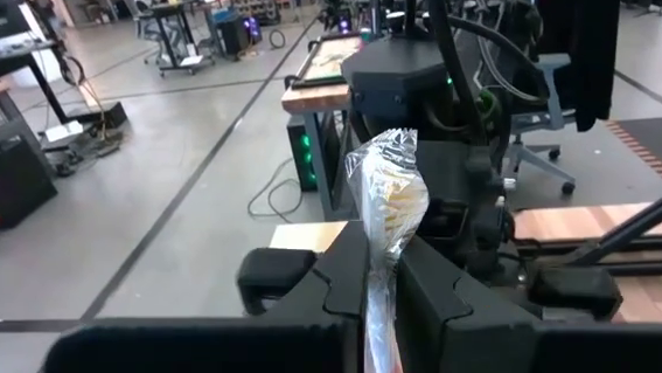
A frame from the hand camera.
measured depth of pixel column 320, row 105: 1.46 m.
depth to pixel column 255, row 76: 5.07 m.
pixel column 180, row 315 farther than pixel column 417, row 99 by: 1.64 m.
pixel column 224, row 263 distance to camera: 2.12 m.
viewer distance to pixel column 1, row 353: 1.85 m.
